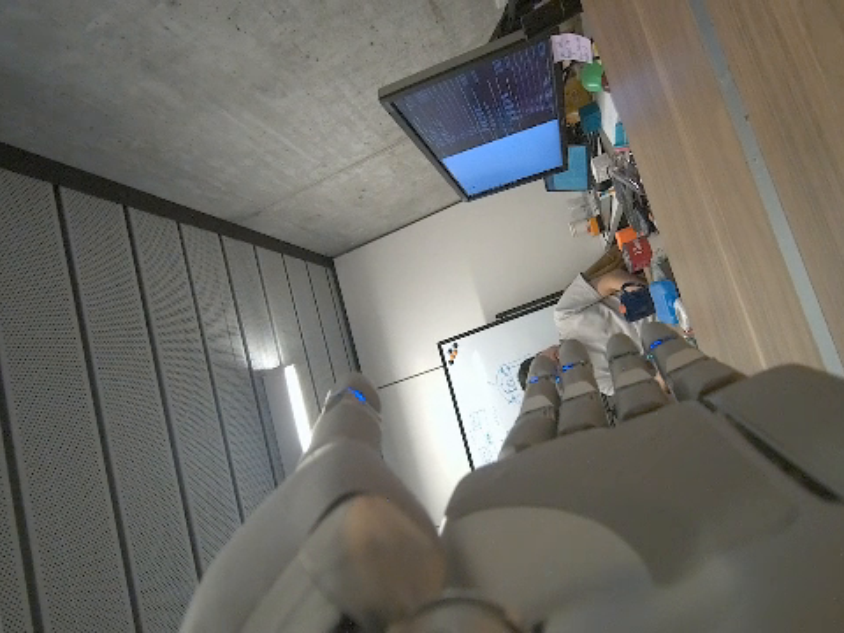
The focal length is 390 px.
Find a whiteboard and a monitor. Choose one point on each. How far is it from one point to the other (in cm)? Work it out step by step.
Whiteboard: pixel (484, 354), depth ≈ 208.4 cm
Monitor: pixel (477, 108), depth ≈ 89.1 cm
Difference in the image plane ≈ 57.0 cm
Depth difference = 208.4 − 89.1 = 119.3 cm
Straight-line distance = √(difference in the image plane² + depth difference²) = √(57.0² + 119.3²) = 132.2 cm
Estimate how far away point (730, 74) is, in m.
0.259
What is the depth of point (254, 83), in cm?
122.9
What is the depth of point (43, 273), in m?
1.155
